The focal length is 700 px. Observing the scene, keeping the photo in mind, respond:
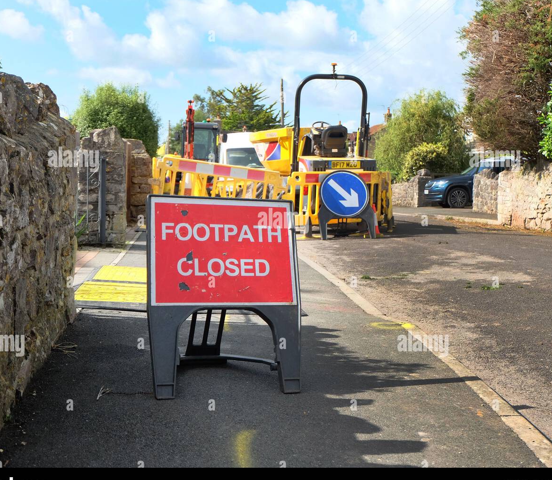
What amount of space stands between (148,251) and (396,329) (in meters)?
2.96

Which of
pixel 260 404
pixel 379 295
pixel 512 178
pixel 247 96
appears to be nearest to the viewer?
pixel 260 404

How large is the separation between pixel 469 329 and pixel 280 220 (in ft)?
8.91

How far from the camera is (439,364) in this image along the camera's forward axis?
18.0 feet

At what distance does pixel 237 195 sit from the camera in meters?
16.6

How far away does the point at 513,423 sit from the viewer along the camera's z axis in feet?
13.7

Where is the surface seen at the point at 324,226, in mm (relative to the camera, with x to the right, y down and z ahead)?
(1069, -291, 15343)

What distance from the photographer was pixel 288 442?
3786mm

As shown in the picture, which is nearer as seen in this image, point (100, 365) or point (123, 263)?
point (100, 365)

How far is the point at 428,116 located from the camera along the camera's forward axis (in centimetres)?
3716

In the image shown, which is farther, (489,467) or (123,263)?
(123,263)

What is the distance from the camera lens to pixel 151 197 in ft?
15.6

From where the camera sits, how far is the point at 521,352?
19.3ft

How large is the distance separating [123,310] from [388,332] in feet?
8.33

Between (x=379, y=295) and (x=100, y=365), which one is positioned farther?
(x=379, y=295)

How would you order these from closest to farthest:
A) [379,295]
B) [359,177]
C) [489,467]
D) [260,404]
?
1. [489,467]
2. [260,404]
3. [379,295]
4. [359,177]

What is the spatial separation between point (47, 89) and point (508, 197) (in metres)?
15.6

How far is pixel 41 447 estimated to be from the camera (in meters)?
3.60

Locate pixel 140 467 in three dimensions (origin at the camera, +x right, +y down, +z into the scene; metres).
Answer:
(-0.67, 1.12, 3.44)

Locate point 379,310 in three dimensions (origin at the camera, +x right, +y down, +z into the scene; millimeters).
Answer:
(1141, 785, 7731)

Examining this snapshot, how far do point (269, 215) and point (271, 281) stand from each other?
0.49m

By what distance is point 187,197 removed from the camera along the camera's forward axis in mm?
4891

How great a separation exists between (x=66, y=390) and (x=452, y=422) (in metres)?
2.41
